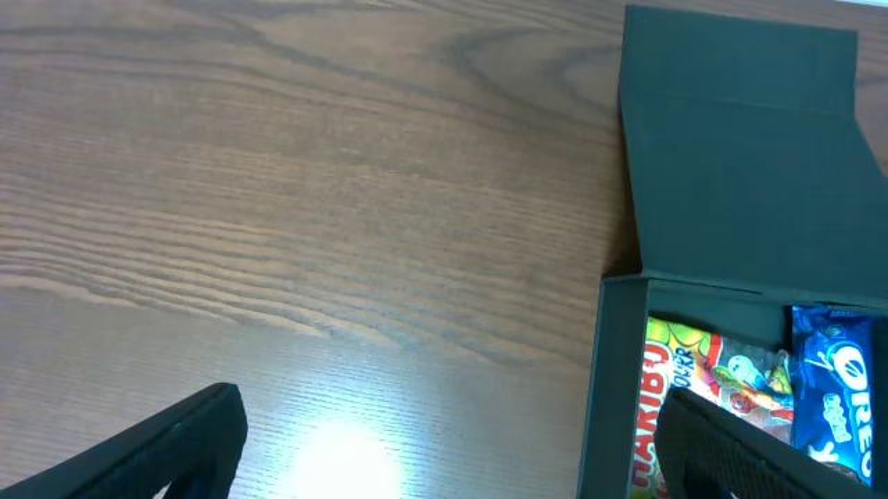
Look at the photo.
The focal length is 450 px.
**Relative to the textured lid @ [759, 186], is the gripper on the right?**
nope

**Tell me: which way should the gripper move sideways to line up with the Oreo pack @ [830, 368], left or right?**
right

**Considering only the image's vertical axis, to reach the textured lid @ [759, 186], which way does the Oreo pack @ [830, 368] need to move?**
up

